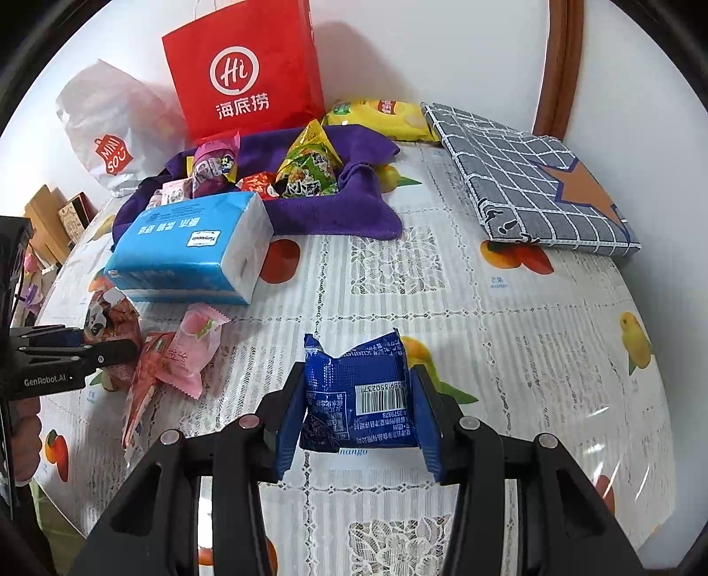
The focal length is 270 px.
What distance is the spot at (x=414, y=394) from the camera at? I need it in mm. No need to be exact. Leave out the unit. 100
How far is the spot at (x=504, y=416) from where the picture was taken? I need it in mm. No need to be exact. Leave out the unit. 149
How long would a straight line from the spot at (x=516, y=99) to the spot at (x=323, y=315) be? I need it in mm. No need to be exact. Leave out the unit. 580
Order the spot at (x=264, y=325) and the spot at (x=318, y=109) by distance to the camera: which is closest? spot at (x=264, y=325)
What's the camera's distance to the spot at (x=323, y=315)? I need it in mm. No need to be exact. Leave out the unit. 203
